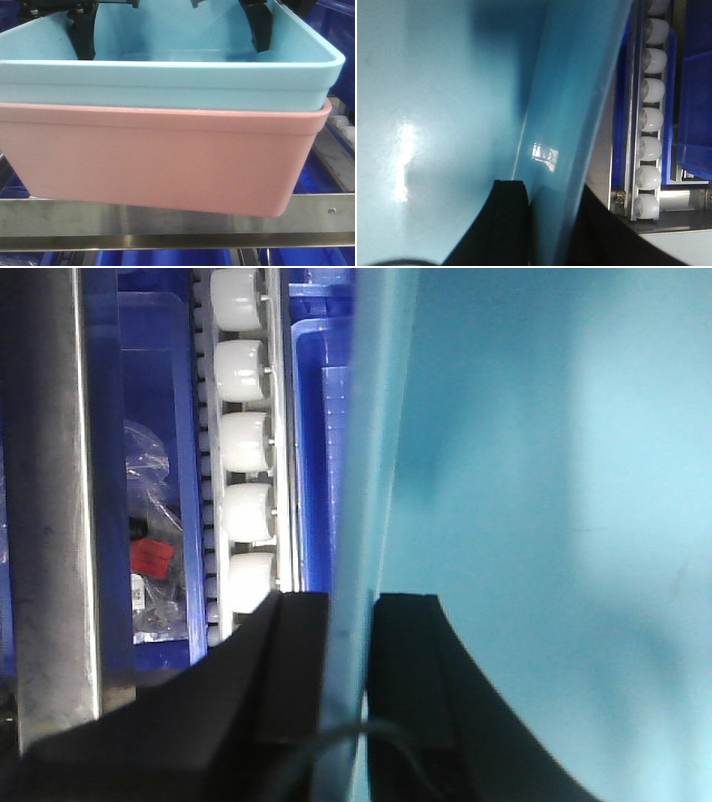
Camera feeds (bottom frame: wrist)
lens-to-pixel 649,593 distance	7 inches
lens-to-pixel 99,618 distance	9 inches
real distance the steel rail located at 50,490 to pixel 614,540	9 inches
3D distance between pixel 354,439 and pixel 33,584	8 inches
